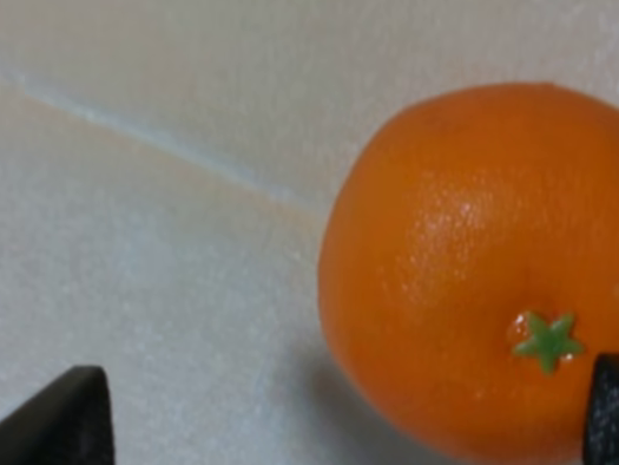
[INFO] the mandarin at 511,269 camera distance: 11.3 centimeters
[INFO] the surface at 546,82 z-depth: 15.9 centimeters
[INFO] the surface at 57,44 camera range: 16.8 centimeters
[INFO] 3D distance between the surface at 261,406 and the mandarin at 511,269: 9.4 centimeters
